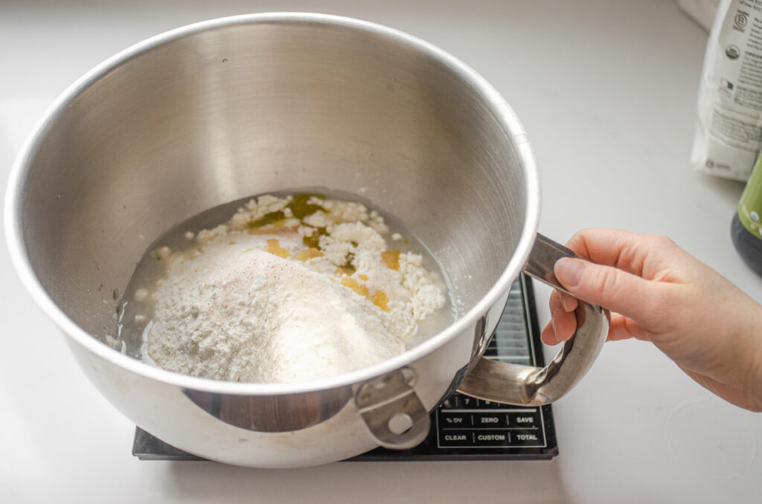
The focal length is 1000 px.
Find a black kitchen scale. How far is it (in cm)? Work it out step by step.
Location: (458, 410)
Opposite edges: (135, 456), (544, 365)
Span in pixels = sqrt((544 - 135)^2 + (456 - 365)^2) = 419 px
Physical span: about 21.2 cm
Distance = focal length * physical span / span in pixels = 1000 * 21.2 / 419 = 50.6 cm
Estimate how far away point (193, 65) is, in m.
0.566
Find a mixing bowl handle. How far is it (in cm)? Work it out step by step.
Location: (560, 365)
Opposite edges: (513, 403), (577, 256)
Span in pixels = sqrt((577 - 513)^2 + (403 - 256)^2) = 160 px
Physical span: about 7.6 cm
Distance = focal length * physical span / span in pixels = 1000 * 7.6 / 160 = 47.5 cm
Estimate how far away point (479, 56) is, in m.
0.717
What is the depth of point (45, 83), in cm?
67.8
